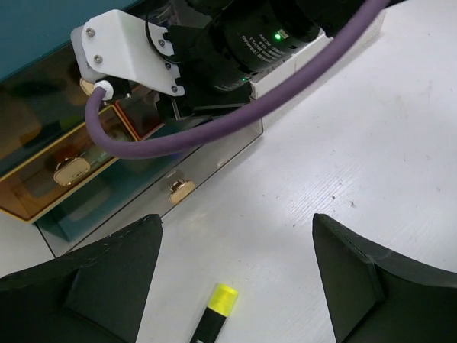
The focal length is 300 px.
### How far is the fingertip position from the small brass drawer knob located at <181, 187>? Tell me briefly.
The fingertips are 253 millimeters from the small brass drawer knob located at <181, 187>.

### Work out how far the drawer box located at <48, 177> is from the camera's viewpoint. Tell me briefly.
It's about 334 millimeters away.

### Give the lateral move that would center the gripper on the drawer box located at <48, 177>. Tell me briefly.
It comes to 217 millimeters left.

